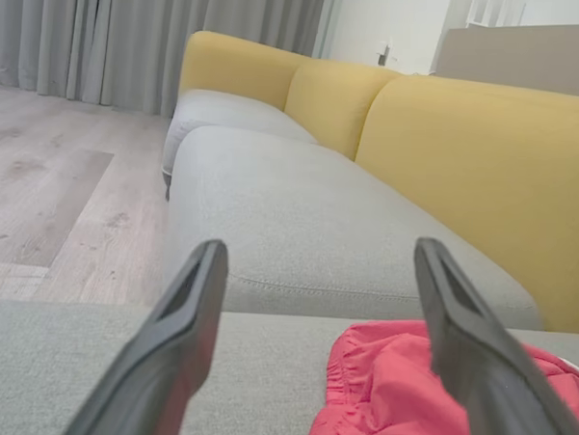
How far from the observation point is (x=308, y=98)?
230.8 centimetres

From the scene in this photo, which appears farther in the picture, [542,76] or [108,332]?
[542,76]

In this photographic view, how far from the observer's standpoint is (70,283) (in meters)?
1.103

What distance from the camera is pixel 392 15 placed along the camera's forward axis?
2290 mm

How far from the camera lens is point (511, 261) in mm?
872

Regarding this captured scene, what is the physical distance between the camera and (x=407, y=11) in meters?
2.130

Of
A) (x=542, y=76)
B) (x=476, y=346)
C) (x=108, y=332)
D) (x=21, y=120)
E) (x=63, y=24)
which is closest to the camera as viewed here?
(x=476, y=346)

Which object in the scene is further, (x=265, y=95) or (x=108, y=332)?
(x=265, y=95)

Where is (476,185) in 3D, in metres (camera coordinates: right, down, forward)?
(0.411, -0.070, 1.014)

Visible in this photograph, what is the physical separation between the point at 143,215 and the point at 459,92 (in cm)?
105.6

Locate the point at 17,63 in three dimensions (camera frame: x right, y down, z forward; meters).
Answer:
(-1.785, -1.016, 3.166)

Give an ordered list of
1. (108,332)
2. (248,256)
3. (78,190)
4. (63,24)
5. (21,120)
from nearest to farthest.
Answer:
(108,332)
(248,256)
(78,190)
(21,120)
(63,24)

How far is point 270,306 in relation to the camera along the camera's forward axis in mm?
592

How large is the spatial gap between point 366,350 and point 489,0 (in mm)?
1858

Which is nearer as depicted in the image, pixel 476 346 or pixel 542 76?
pixel 476 346

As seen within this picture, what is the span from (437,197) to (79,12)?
296.4 centimetres

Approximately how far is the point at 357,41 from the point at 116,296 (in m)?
2.135

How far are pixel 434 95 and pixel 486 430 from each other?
132.7cm

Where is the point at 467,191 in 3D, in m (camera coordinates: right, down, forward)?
(0.403, -0.058, 1.043)

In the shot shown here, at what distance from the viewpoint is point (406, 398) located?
26.0cm

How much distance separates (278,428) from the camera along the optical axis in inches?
11.20

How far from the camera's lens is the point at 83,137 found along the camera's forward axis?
93.65 inches

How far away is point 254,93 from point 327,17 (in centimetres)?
106.2
